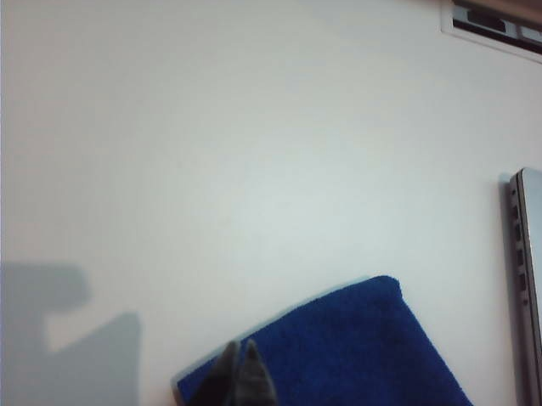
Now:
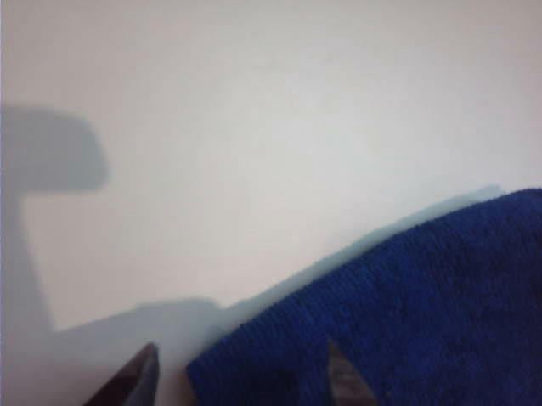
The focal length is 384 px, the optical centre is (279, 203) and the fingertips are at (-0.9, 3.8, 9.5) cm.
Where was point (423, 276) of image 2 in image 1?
[312, 329]
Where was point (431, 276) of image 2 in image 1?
[317, 329]
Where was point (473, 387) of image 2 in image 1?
[347, 397]
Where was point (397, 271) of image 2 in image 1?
[295, 326]
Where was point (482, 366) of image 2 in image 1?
[352, 384]
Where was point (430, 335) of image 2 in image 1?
[317, 364]
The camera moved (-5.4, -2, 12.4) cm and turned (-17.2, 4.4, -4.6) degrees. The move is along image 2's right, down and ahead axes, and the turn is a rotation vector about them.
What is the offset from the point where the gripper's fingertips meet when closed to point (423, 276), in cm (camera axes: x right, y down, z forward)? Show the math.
Same point in image 1: (312, 329)
Lens distortion: small
Corrected for the turn = (312, 329) rotated by (17.2, -4.4, 4.6) degrees = (276, 210)
Parallax in x = 276 − 423 = -147 px
Pixels from centre = 276 − 279 = -3 px
Depth = (focal length × move right − pixels from centre × move ahead) ÷ parallax = (384 × (-5.4) − (-3) × 12.4) ÷ (-147) = (-2073.6 − (-37.2)) ÷ (-147) = -2036.4 ÷ (-147) = 13.9 cm
Right of the camera = (x − centre x) × depth ÷ focal length = (423 − 279) × 13.9 ÷ 384 = 5.2 cm
Down from the camera = (y − centre y) × depth ÷ focal length = (276 − 203) × 13.9 ÷ 384 = 2.6 cm
From the fingertips = (right, down, depth) − fingertips = (5.2, 2.6, 13.9) − (-0.9, 3.8, 9.5) = (6.1, -1.2, 4.4) cm
Between the fingers? no
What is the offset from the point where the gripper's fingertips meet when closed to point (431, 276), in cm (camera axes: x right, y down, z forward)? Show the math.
Same point in image 1: (317, 329)
Lens distortion: small
Corrected for the turn = (317, 329) rotated by (17.2, -4.4, 4.6) degrees = (281, 211)
Parallax in x = 281 − 431 = -150 px
Pixels from centre = 281 − 279 = 2 px
Depth = (focal length × move right − pixels from centre × move ahead) ÷ parallax = (384 × (-5.4) − 2 × 12.4) ÷ (-150) = (-2073.6 − 24.8) ÷ (-150) = -2098.4 ÷ (-150) = 14.0 cm
Right of the camera = (x − centre x) × depth ÷ focal length = (431 − 279) × 14.0 ÷ 384 = 5.5 cm
Down from the camera = (y − centre y) × depth ÷ focal length = (276 − 203) × 14.0 ÷ 384 = 2.7 cm
From the fingertips = (right, down, depth) − fingertips = (5.5, 2.7, 14.0) − (-0.9, 3.8, 9.5) = (6.4, -1.1, 4.5) cm
Between the fingers? no
